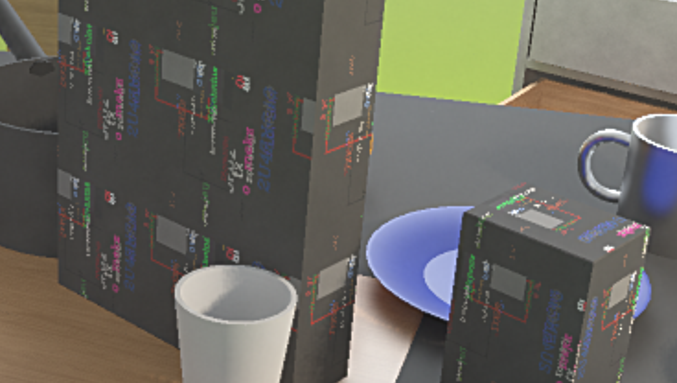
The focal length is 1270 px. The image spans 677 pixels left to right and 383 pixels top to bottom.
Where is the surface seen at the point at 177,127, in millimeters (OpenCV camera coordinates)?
(-93, -37, 732)

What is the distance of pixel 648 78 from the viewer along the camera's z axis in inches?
78.27

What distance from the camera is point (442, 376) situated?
2.482 ft

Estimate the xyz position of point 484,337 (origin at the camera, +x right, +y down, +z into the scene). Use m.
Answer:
(0.082, 0.082, 0.729)

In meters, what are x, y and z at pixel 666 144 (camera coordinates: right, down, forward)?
(0.256, -0.037, 1.023)

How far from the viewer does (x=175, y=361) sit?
774mm

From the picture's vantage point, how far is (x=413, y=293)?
85.4cm

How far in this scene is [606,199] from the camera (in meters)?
1.02

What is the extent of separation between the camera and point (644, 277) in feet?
2.94

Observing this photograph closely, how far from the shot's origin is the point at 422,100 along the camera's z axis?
1248 mm

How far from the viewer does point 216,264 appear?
74.3 centimetres

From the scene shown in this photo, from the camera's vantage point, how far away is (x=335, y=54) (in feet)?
2.17
